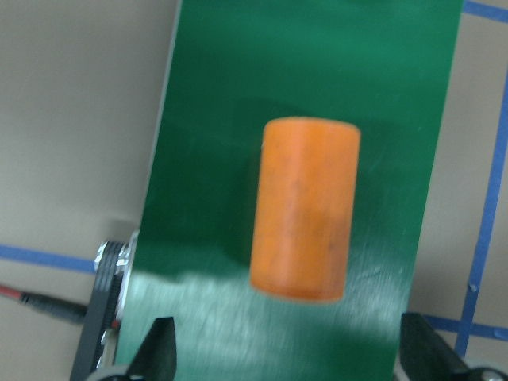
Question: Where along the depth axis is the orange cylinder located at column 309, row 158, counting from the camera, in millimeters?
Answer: 166 mm

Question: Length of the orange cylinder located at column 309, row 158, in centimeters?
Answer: 8.1 cm

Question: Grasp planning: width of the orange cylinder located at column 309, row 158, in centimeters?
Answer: 4.6 cm

